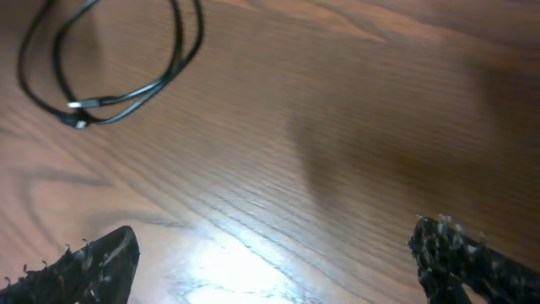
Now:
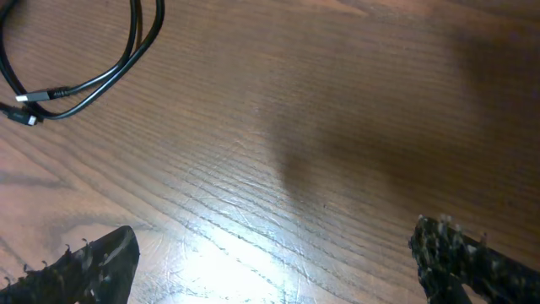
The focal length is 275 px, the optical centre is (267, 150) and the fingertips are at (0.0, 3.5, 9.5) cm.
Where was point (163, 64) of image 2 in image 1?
[201, 79]
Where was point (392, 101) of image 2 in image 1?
[408, 118]
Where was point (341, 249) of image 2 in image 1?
[359, 251]
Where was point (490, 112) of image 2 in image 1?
[498, 131]
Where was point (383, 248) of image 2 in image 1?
[399, 252]
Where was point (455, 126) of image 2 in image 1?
[465, 142]
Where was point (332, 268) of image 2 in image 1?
[350, 268]
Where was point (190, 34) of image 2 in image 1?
[226, 53]
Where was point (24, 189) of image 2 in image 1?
[68, 185]
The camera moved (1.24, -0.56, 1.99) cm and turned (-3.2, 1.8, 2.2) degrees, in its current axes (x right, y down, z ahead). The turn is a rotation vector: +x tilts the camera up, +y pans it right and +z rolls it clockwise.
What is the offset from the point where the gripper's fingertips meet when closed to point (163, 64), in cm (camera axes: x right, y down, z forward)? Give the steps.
In image 1: (201, 79)
Lens distortion: small
Corrected for the turn = (201, 79) rotated by (3.2, -1.8, -2.2) degrees = (188, 65)
Shift in x = 188 - 163 = 25 px
Pixels from centre = 188 - 267 = -79 px
Depth = (focal length · move right - pixels from centre · move ahead) / shift = (275 · 1.24 - (-79) · 1.99) / 25 = (341 - (-157.21)) / 25 = 498.21 / 25 = 19.9 cm
Right of the camera = (x - centre x) · depth / focal length = (163 - 267) · 19.9 / 275 = -7.5 cm
Down from the camera = (y - centre y) · depth / focal length = (64 - 150) · 19.9 / 275 = -6.2 cm
From the fingertips = (right, down, depth) - fingertips = (-7.5, -6.2, 19.9) - (0.0, 3.5, 9.5) = (-7.5, -9.7, 10.4) cm
Is that point where the fingertips would close? no
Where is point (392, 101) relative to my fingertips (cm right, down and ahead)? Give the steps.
In image 1: (408, 118)
Lens distortion: small
Corrected for the turn = (408, 118) rotated by (3.2, -1.8, -2.2) degrees = (397, 98)
Shift in x = 397 - 392 = 5 px, too small to triangulate
Depth ≈ 16.3 cm
Right of the camera = (x - centre x) · depth / focal length = (392 - 267) · 16.3 / 275 = 7.4 cm
Down from the camera = (y - centre y) · depth / focal length = (101 - 150) · 16.3 / 275 = -2.9 cm
From the fingertips = (right, down, depth) - fingertips = (7.4, -2.9, 16.3) - (0.0, 3.5, 9.5) = (7.4, -6.4, 6.8) cm
Is that point where the fingertips would close? no
